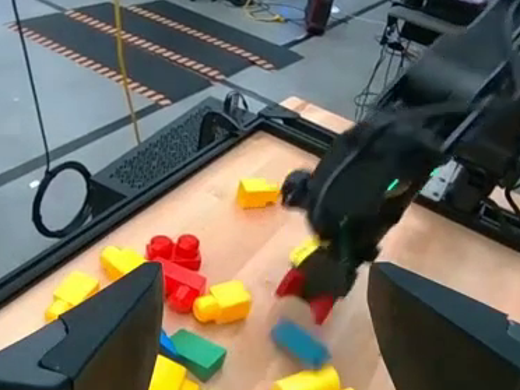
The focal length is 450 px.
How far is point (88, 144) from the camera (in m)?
2.103
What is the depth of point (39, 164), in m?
1.939
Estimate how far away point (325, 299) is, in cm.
44.1
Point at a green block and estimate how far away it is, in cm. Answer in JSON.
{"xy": [200, 354], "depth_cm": 44.1}
